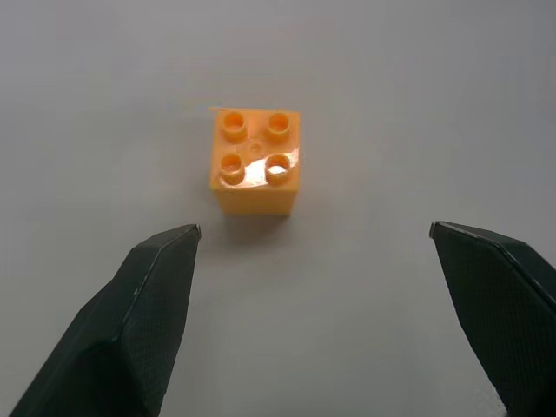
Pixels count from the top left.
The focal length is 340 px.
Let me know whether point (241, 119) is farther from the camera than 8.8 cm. Yes.
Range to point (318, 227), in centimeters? 14.1 cm.
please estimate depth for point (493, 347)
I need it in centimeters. 7.2 cm.
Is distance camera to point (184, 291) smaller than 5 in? Yes.
